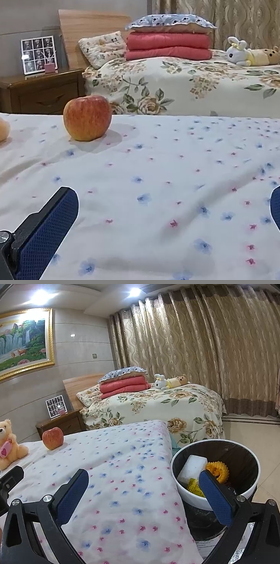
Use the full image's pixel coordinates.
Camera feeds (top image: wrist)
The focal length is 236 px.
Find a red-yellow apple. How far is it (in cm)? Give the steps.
Pixel: (87, 117)
Edges: (84, 96), (92, 140)
Size in the image = √((92 - 84)² + (140 - 96)²) = 45 px
True size ≈ 7.8 cm
Distance = focal length · true size / size in the image = 236 · 7.8 / 45 = 40.9 cm
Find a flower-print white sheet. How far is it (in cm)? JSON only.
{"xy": [167, 175], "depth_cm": 30.4}
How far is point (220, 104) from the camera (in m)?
1.046
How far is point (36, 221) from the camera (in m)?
0.074
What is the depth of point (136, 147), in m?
0.384
